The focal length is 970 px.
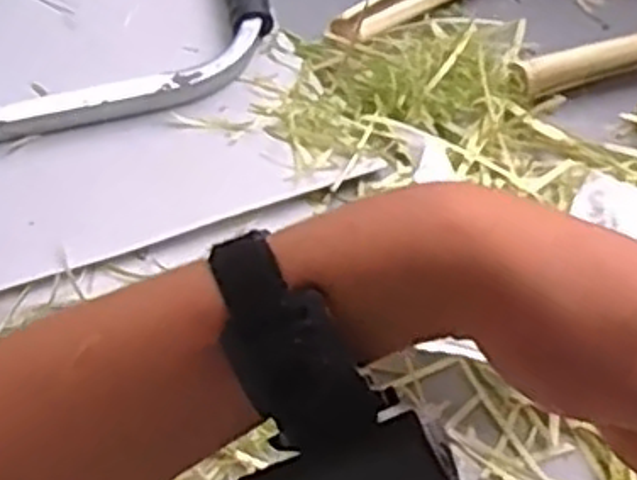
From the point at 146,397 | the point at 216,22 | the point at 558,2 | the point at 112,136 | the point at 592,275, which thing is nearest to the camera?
the point at 592,275

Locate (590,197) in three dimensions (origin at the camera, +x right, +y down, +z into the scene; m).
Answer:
(0.145, -0.023, 0.542)

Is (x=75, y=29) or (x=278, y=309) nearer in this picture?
(x=278, y=309)

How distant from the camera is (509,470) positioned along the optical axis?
0.458 metres

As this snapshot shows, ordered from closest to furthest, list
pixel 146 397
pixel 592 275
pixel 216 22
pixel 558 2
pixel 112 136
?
pixel 592 275
pixel 146 397
pixel 112 136
pixel 216 22
pixel 558 2

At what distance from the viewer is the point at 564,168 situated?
0.566m

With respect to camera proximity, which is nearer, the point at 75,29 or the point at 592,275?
the point at 592,275

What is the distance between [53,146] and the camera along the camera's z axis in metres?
0.521

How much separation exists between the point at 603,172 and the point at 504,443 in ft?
0.591

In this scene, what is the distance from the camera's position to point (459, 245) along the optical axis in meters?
0.296

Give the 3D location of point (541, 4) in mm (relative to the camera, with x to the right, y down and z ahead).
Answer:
(147, -157, 660)

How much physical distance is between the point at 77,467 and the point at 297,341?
94 millimetres

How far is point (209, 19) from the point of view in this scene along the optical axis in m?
0.605

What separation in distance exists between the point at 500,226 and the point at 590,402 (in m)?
0.060

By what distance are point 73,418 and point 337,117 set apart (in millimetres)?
285

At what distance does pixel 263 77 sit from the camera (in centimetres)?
58.4

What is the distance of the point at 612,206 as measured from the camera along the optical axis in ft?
1.785

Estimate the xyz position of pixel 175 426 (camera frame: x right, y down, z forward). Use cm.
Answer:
(-4.9, 6.4, 33.4)

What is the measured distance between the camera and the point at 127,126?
53.4 centimetres

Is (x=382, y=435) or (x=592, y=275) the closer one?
(x=592, y=275)

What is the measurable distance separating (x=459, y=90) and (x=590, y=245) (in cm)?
29.1

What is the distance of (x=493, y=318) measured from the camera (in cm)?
30.2
